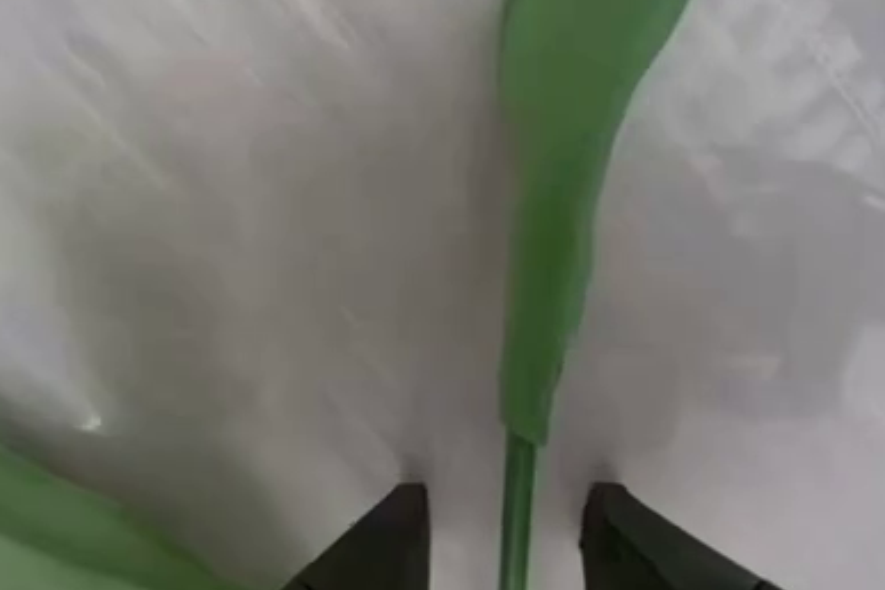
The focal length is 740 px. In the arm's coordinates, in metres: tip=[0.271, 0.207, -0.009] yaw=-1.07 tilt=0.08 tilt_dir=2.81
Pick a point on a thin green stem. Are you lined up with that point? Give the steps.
Thin green stem: at (513, 577)
Where the gripper would land: (506, 519)
Error right in the picture: about 0.001 m
Error up in the picture: about -0.006 m
Picture right, in the arm's axes = (cos(yaw), sin(yaw)) = (cos(-1.07), sin(-1.07)) = (0.480, -0.877)
Picture up, in the arm's axes = (-sin(yaw), cos(yaw)) = (0.877, 0.480)
Move = error right * picture right + error up * picture up = 0.001 * (0.480, -0.877) + (-0.006) * (0.877, 0.480) = (-0.005, -0.004) m
Goal = tip + move = (0.271, 0.207) + (-0.005, -0.004) = (0.266, 0.203) m
Length of the move = sqrt((-0.005)^2 + (-0.004)^2) = 0.006 m
Lined up (within 0.02 m)? 0.006 < 0.02, so yes
